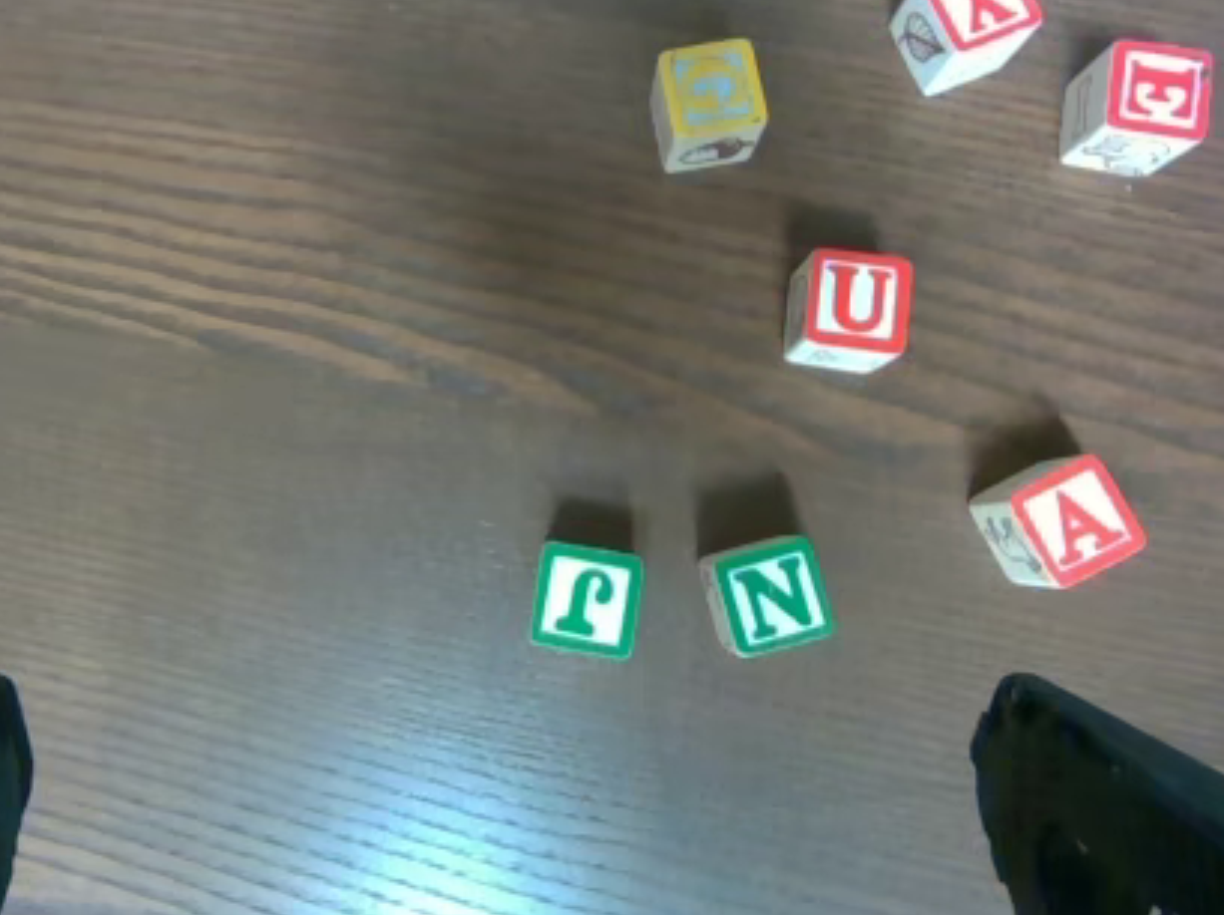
[request] What's the 3D distance the yellow-faced cube @ [707, 91] to the green-edged cube @ [588, 602]?
[reply] 165 millimetres
[request] Before I do anything, I need to know how wide the green-edged cube @ [588, 602] is.
[reply] 31 millimetres
[request] Does the yellow-faced cube @ [707, 91] stretch wider than 50 millimetres?
[reply] no
